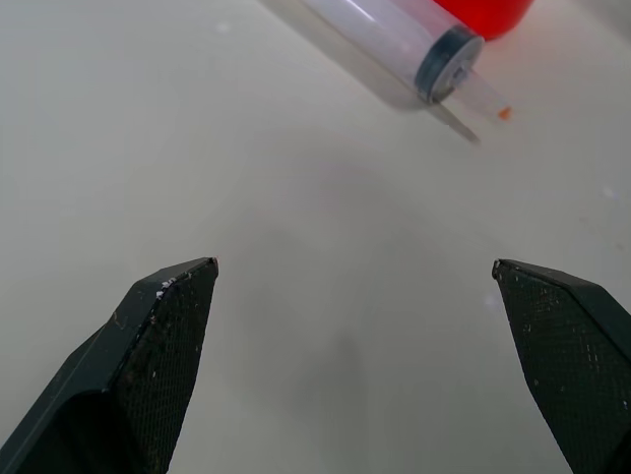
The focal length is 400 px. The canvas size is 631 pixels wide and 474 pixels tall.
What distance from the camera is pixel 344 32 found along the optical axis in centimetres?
20.5

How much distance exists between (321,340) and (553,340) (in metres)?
0.072

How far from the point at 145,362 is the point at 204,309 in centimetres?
2.9

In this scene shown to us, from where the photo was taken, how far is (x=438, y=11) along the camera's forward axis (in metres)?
0.187

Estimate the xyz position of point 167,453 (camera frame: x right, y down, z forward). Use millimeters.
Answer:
(-26, 39, 70)

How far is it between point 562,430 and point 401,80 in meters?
0.172

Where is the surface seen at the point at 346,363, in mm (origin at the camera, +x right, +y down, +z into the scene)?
(10, 41, 129)

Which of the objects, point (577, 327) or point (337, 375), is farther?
point (337, 375)

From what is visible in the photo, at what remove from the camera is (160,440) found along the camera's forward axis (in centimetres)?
6.7

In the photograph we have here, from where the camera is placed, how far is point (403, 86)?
0.204m

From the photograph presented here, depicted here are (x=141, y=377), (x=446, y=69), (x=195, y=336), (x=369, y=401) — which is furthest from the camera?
(x=446, y=69)

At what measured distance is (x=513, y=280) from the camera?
93 millimetres

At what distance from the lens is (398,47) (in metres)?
0.190

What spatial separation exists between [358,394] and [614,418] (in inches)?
2.94

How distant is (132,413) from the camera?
0.196ft

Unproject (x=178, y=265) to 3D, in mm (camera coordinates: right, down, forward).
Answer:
(-31, 7, 90)

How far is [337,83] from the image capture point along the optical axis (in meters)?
0.197

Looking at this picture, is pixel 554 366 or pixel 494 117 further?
pixel 494 117

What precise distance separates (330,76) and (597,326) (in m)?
0.169

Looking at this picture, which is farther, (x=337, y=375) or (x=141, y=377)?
(x=337, y=375)

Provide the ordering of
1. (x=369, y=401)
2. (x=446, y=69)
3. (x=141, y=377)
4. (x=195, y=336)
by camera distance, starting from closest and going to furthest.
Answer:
1. (x=141, y=377)
2. (x=195, y=336)
3. (x=369, y=401)
4. (x=446, y=69)

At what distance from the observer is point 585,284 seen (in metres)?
0.075

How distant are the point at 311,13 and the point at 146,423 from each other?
0.723 ft
